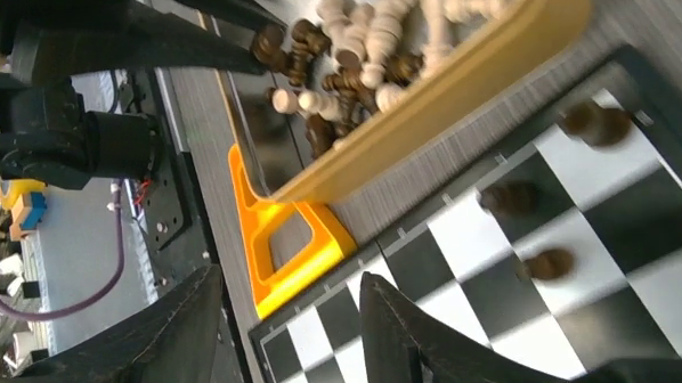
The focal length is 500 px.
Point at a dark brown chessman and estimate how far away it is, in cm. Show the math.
Location: (551, 263)
Opposite edges: (518, 272), (573, 258)
Size in pixels = √((573 - 518)² + (272 - 258)²) = 57 px
True size ≈ 2.2 cm
Distance from the camera = focal length · true size / size in pixels = 500 · 2.2 / 57 = 19.3 cm
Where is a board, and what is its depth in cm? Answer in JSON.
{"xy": [655, 206], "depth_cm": 17.6}
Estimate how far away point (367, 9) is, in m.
0.272
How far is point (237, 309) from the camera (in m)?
0.398
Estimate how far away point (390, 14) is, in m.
0.258
